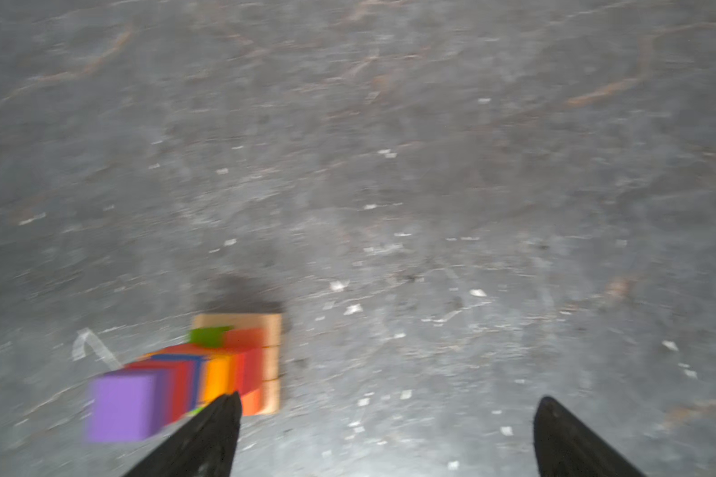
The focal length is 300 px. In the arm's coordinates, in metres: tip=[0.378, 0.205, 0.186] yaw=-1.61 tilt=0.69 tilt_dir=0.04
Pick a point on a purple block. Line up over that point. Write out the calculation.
Purple block: pixel (127, 417)
Spot straight below the gripper: (397, 344)
Offset right in the picture: about -0.132 m
Offset up in the picture: about -0.019 m
Picture right, in the arm's axes = (cos(yaw), sin(yaw)) = (cos(-1.61), sin(-1.61)) = (-0.039, -0.999)
Picture up, in the arm's axes = (-sin(yaw), cos(yaw)) = (0.999, -0.039)
Move = offset right * picture right + offset up * picture up = -0.132 * (-0.039, -0.999) + (-0.019) * (0.999, -0.039) = (-0.014, 0.133) m
New position = tip + move = (0.378, 0.205) + (-0.014, 0.133) = (0.364, 0.338) m
Length of the move = sqrt((-0.014)^2 + 0.133^2) = 0.134 m
Lined up to begin with (within 0.02 m)? 0.134 >= 0.02, so no
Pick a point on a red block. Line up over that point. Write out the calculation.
Red block: pixel (181, 368)
Spot straight below the gripper: (397, 344)
Offset right in the picture: about -0.122 m
Offset up in the picture: about -0.002 m
Picture right, in the arm's axes = (cos(yaw), sin(yaw)) = (cos(-1.61), sin(-1.61)) = (-0.039, -0.999)
Picture up, in the arm's axes = (-sin(yaw), cos(yaw)) = (0.999, -0.039)
Move = offset right * picture right + offset up * picture up = -0.122 * (-0.039, -0.999) + (-0.002) * (0.999, -0.039) = (0.003, 0.122) m
New position = tip + move = (0.378, 0.205) + (0.003, 0.122) = (0.381, 0.327) m
Length of the move = sqrt(0.003^2 + 0.122^2) = 0.122 m
Lined up to begin with (within 0.02 m)? 0.122 >= 0.02, so no
